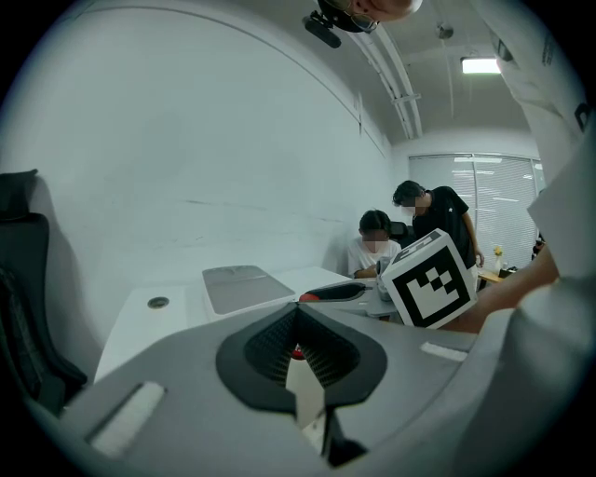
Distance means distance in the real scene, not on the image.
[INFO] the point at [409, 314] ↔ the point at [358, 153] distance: 154.8 cm
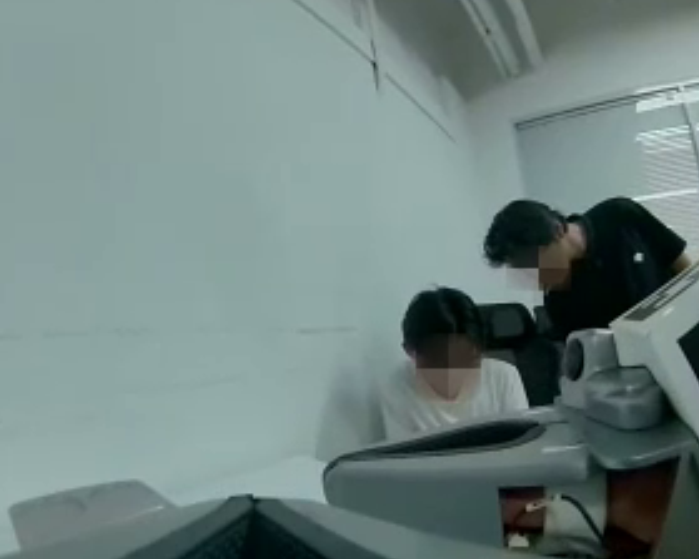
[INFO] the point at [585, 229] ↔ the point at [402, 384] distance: 71.8 cm
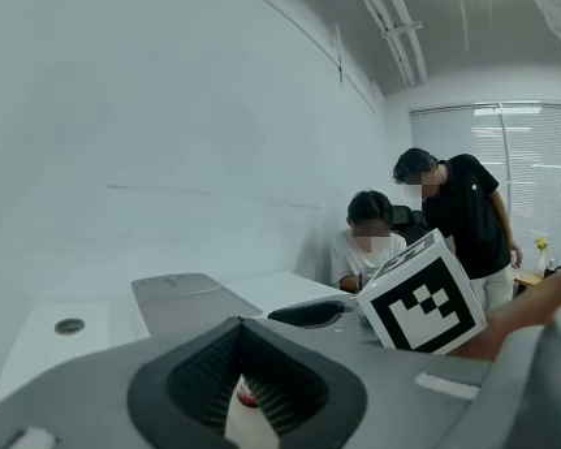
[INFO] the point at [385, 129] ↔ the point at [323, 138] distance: 179.3 cm
